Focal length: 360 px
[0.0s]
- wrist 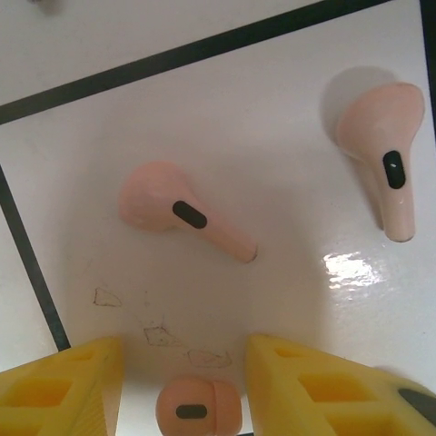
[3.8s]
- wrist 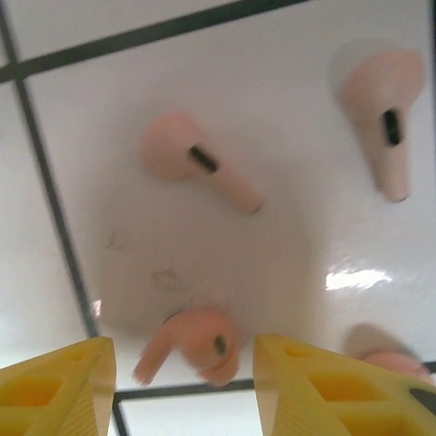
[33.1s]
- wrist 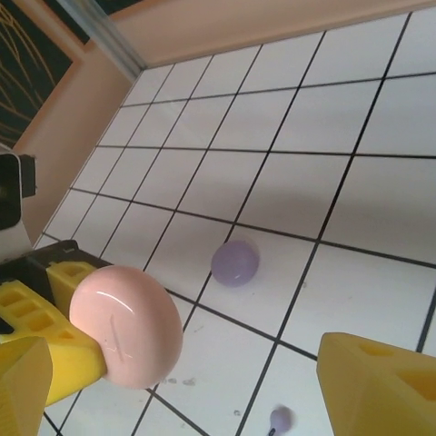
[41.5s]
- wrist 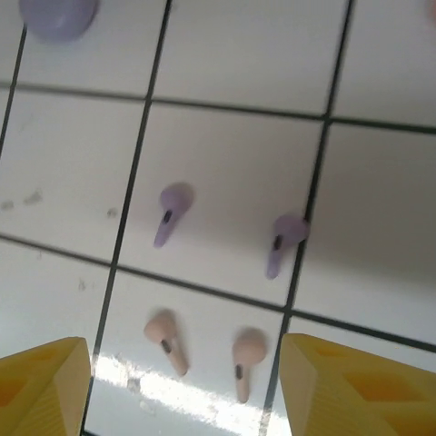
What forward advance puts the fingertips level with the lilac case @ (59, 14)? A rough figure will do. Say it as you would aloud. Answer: eighteen centimetres
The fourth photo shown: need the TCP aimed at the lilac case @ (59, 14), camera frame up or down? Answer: up
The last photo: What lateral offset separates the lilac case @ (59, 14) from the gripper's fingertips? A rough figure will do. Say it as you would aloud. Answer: left: seven centimetres
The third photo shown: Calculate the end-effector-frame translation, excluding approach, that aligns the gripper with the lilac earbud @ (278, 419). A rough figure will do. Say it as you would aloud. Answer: right: eight centimetres and down: nineteen centimetres
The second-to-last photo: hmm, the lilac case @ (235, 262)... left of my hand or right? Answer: right
